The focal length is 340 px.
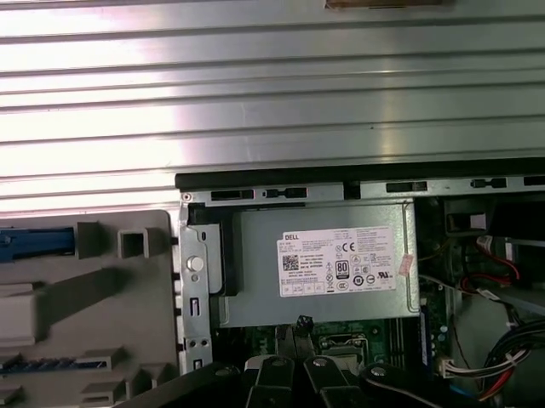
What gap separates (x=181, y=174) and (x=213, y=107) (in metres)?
0.198

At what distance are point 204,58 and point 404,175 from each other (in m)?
0.278

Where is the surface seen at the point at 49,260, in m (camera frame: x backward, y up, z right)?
(-0.364, -0.058, -0.243)

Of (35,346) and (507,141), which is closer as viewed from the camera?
(35,346)

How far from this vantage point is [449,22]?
39.1cm

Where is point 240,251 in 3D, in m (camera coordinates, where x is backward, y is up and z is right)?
(-0.219, -0.028, -0.021)

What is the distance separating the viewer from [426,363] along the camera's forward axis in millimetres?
339

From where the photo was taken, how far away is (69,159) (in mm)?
377

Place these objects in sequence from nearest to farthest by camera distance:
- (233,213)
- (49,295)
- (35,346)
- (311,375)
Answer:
(311,375)
(233,213)
(49,295)
(35,346)

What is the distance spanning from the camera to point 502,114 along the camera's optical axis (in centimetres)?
38.9

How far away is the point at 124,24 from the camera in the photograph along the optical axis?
38.1 cm

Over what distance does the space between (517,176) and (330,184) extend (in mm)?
122

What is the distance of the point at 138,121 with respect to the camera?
379 millimetres

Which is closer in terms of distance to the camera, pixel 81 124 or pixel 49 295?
pixel 49 295

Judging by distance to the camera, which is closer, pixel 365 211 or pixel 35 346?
pixel 365 211

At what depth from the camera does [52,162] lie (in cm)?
37.6

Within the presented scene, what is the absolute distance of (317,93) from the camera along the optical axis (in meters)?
0.384

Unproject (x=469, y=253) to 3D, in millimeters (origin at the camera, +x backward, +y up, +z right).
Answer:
(-363, -50, 214)

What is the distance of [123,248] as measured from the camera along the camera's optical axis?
0.333 meters

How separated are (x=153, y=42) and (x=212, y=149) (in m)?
0.140

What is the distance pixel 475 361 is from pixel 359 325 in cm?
13.5

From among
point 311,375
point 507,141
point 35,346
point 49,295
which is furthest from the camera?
point 507,141

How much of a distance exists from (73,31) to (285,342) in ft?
1.380
